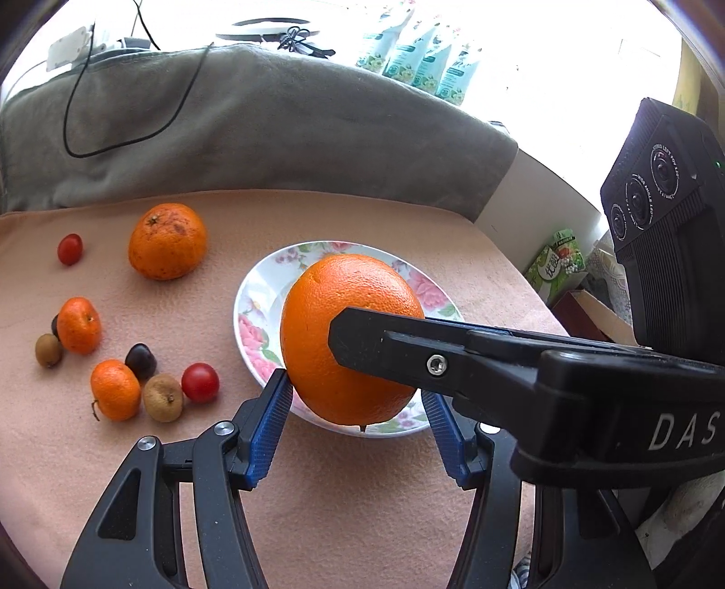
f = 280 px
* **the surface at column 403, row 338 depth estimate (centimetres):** 7
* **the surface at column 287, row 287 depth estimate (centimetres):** 22
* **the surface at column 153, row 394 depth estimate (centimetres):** 12
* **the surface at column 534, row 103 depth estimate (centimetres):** 103
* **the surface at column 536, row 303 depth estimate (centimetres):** 35
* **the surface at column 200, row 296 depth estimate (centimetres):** 20
